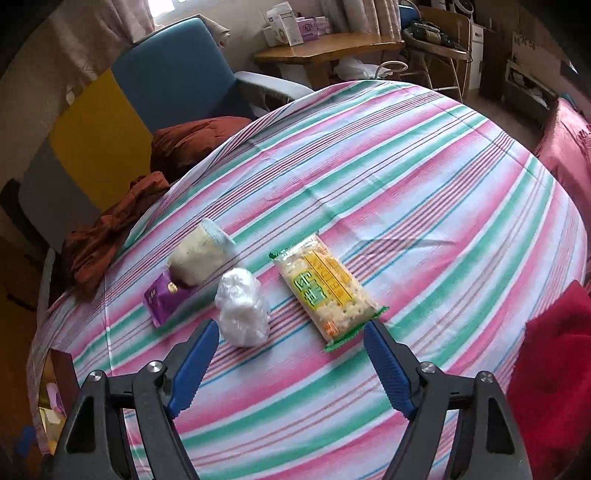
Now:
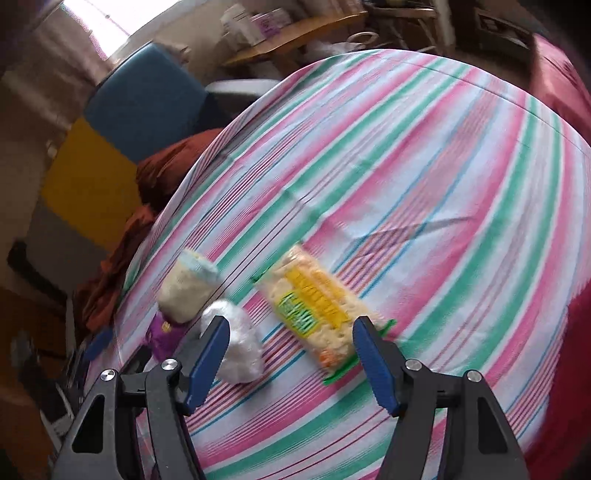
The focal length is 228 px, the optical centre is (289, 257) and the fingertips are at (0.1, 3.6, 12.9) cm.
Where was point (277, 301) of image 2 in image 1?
[293, 276]
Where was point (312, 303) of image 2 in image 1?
[323, 282]
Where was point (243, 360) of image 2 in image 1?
[254, 324]
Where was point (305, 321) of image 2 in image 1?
[316, 295]
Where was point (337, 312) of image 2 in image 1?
[344, 292]
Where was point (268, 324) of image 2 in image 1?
[278, 296]
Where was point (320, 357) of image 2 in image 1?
[325, 326]
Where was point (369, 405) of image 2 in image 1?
[358, 375]
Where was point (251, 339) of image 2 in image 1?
[263, 306]
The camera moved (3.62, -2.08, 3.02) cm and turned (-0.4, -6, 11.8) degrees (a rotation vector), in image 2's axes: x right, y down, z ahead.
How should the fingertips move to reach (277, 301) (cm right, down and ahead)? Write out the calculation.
Match in image 1: (293, 276)
Lens distortion: small
Corrected for the turn = (293, 276) rotated by (0.4, 6, -11.8) degrees = (321, 271)
Disparity in x = 321 − 277 = 44 px
Pixels from centre = 321 − 289 = 32 px
Depth = (focal length × move right − pixels from centre × move ahead) ÷ disparity = (228 × 3.62 − 32 × 3.02) ÷ 44 = (825.36 − 96.64) ÷ 44 = 728.72 ÷ 44 = 16.6 cm
Right of the camera = (x − centre x) × depth ÷ focal length = (277 − 289) × 16.6 ÷ 228 = -0.9 cm
Down from the camera = (y − centre y) × depth ÷ focal length = (301 − 257) × 16.6 ÷ 228 = 3.2 cm
From the fingertips = (right, down, depth) − fingertips = (-0.9, 3.2, 16.6) − (0.1, 3.6, 12.9) = (-1.0, -0.4, 3.7) cm
Between the fingers? no
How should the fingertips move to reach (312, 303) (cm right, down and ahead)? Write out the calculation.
Match in image 1: (323, 282)
Lens distortion: small
Corrected for the turn = (323, 282) rotated by (0.4, 6, -11.8) degrees = (352, 271)
Disparity in x = 352 − 312 = 40 px
Pixels from centre = 352 − 289 = 63 px
Depth = (focal length × move right − pixels from centre × move ahead) ÷ disparity = (228 × 3.62 − 63 × 3.02) ÷ 40 = (825.36 − 190.26) ÷ 40 = 635.1 ÷ 40 = 15.9 cm
Right of the camera = (x − centre x) × depth ÷ focal length = (312 − 289) × 15.9 ÷ 228 = 1.6 cm
Down from the camera = (y − centre y) × depth ÷ focal length = (303 − 257) × 15.9 ÷ 228 = 3.2 cm
From the fingertips = (right, down, depth) − fingertips = (1.6, 3.2, 15.9) − (0.1, 3.6, 12.9) = (1.5, -0.4, 3.0) cm
Between the fingers? no
